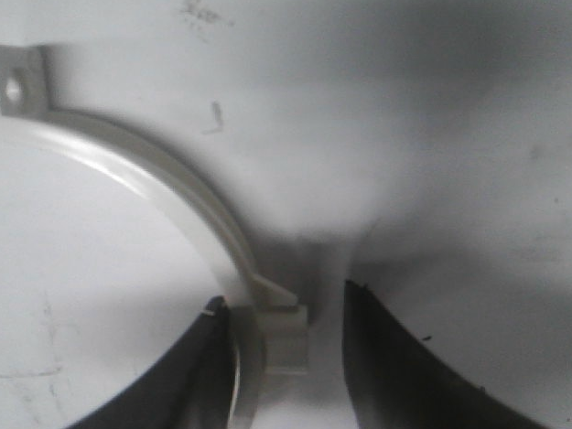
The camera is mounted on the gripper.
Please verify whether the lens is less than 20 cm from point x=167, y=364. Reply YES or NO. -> YES
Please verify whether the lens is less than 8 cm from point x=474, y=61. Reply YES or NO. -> NO
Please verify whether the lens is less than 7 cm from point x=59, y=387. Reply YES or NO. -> NO
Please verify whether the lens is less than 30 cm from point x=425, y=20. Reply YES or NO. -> YES
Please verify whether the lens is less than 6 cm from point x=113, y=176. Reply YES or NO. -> NO
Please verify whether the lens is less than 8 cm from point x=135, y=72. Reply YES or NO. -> NO
